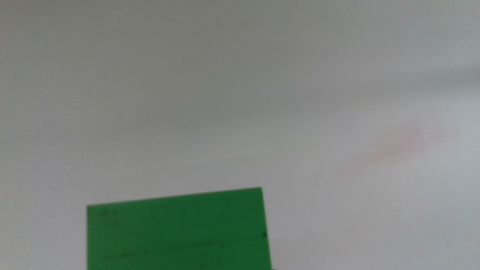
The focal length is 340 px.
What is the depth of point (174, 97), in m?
0.318
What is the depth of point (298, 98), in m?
0.308
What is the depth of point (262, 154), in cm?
30.3
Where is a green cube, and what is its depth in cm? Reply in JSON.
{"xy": [176, 230], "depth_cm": 10.5}
